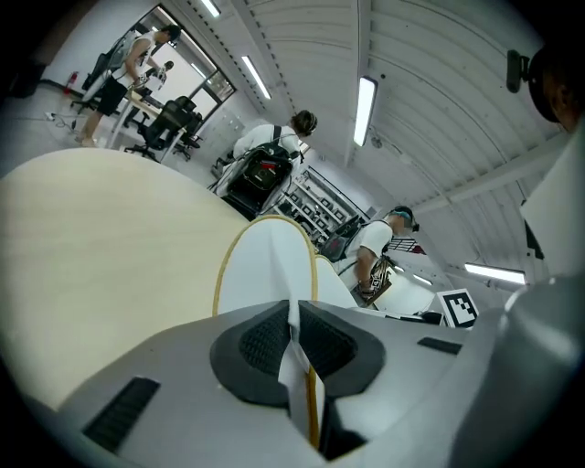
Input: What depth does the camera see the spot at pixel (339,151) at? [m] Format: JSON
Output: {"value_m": 3.34}
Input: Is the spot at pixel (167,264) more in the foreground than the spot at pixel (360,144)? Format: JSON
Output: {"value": true}
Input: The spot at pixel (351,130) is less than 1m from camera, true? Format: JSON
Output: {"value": false}
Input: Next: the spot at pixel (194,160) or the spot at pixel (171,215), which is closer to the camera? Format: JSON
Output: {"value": "spot at pixel (171,215)"}
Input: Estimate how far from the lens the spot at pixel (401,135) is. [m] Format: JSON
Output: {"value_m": 1.49}
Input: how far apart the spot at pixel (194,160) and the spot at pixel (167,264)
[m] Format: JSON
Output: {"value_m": 4.69}
